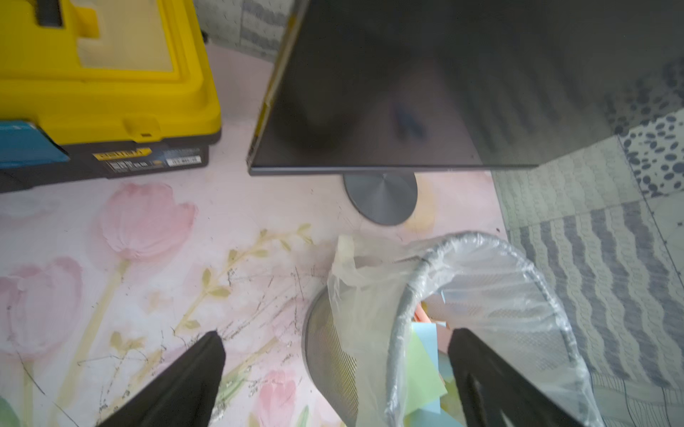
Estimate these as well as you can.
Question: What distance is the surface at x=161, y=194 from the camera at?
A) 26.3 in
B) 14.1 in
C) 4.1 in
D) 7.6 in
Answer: B)

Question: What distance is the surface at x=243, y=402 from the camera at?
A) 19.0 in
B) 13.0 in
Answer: B)

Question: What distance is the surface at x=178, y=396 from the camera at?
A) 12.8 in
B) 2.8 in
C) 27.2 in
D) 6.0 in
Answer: B)

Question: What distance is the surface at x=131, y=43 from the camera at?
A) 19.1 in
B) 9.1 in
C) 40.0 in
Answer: B)

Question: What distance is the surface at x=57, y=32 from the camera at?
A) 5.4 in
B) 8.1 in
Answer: B)

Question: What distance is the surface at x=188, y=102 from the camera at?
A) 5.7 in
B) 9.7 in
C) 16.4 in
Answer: B)

